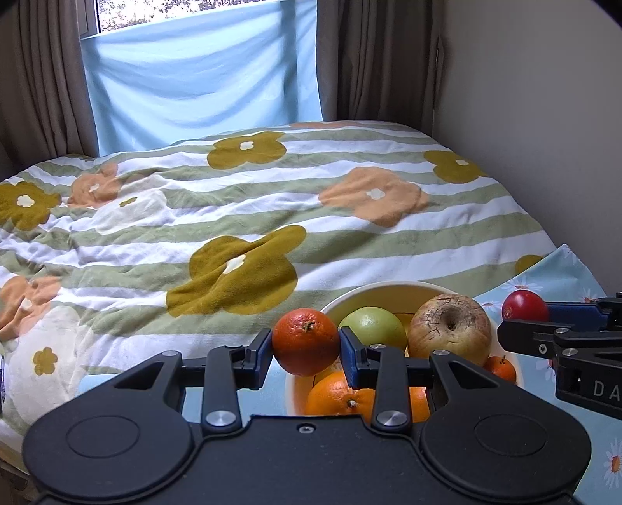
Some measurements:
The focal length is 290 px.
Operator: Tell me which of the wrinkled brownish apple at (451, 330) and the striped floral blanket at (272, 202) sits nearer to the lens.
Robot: The wrinkled brownish apple
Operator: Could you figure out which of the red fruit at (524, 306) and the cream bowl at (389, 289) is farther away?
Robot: The cream bowl
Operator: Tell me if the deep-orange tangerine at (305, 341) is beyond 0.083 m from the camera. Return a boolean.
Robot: True
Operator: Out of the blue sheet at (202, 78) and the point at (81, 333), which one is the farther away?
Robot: The blue sheet at (202, 78)
